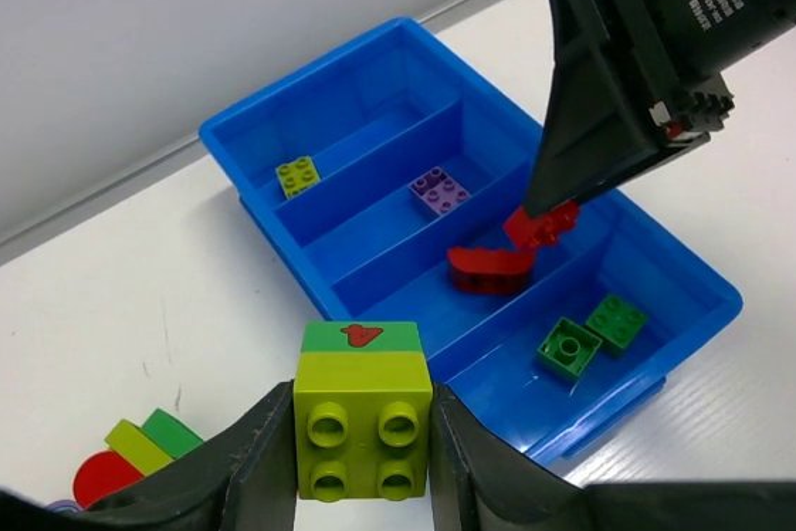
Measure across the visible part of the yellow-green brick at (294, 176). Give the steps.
Real span: about 3.3 cm
Opposite edges: (280, 184), (316, 166)
Apparent span = sqrt((316 - 280)^2 + (184 - 166)^2) = 40 px
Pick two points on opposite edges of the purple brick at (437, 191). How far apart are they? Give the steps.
Real span: about 3.1 cm
Opposite edges: (425, 205), (451, 176)
Apparent span = sqrt((451 - 425)^2 + (205 - 176)^2) = 39 px
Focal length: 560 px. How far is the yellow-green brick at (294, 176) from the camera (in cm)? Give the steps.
Distance = focal length * real span / apparent span = 560 * 3.3 / 40 = 46.2 cm
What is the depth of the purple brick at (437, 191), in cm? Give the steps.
Distance = focal length * real span / apparent span = 560 * 3.1 / 39 = 44.5 cm
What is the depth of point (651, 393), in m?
0.375
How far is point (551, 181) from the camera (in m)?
0.303
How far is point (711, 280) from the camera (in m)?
0.320
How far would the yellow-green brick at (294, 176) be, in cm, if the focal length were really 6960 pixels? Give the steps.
Distance = focal length * real span / apparent span = 6960 * 3.3 / 40 = 574.2 cm
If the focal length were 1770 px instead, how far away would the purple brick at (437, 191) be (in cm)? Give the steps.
Distance = focal length * real span / apparent span = 1770 * 3.1 / 39 = 140.7 cm
